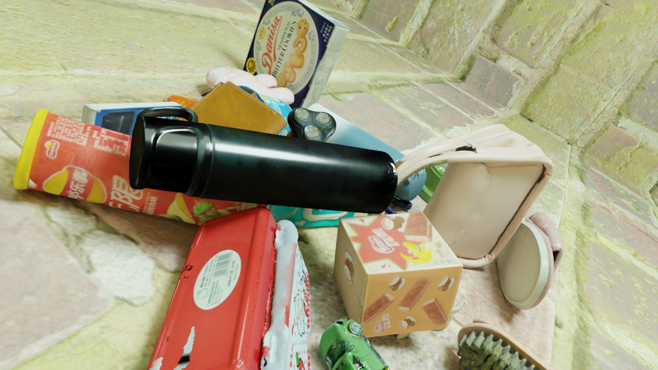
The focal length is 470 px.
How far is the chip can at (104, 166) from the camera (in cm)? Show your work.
Edge pixels: (19, 158), (256, 206)
Physical span parallel to the image plane ≈ 23.0 cm
Span in the image = √((256 - 19)² + (206 - 158)²) = 242 px
Depth = focal length × physical span / span in the image = 470 × 23.0 / 242 = 44.7 cm
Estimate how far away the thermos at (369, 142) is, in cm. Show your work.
Edge pixels: (309, 106), (419, 191)
Physical span parallel to the image plane ≈ 22.2 cm
Span in the image = √((419 - 309)² + (191 - 106)²) = 139 px
Depth = focal length × physical span / span in the image = 470 × 22.2 / 139 = 75.1 cm
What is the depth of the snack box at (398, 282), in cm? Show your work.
Edge pixels: (333, 273), (462, 273)
Physical span parallel to the image plane ≈ 12.6 cm
Span in the image = 462 - 333 = 129 px
Depth = focal length × physical span / span in the image = 470 × 12.6 / 129 = 45.9 cm
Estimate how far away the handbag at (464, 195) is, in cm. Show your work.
Edge pixels: (407, 154), (493, 261)
Physical span parallel to the image plane ≈ 18.0 cm
Span in the image = √((493 - 407)² + (261 - 154)²) = 137 px
Depth = focal length × physical span / span in the image = 470 × 18.0 / 137 = 61.8 cm
